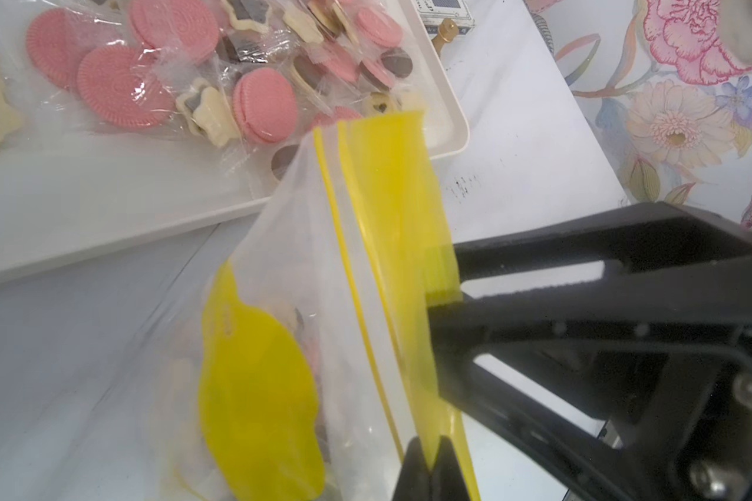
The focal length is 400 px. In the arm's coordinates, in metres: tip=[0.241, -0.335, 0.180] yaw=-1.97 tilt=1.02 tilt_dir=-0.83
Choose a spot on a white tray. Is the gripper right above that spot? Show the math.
White tray: at (27, 210)
Going straight down, the gripper lands at: (263, 442)
Offset right in the image ≈ -0.126 m
Offset up in the image ≈ 0.096 m
Image right, in the arm's axes = (cos(yaw), sin(yaw)) = (cos(-1.97), sin(-1.97)) = (-0.389, -0.921)
Image up, in the arm's axes = (-sin(yaw), cos(yaw)) = (0.921, -0.389)
Move = offset right * image right + offset up * image up = -0.126 * (-0.389, -0.921) + 0.096 * (0.921, -0.389) = (0.137, 0.079) m
New position = tip + move = (0.241, -0.335) + (0.137, 0.079) = (0.378, -0.256) m
Length of the move = sqrt(0.137^2 + 0.079^2) = 0.158 m
Lined up (within 0.02 m)? 0.158 >= 0.02, so no
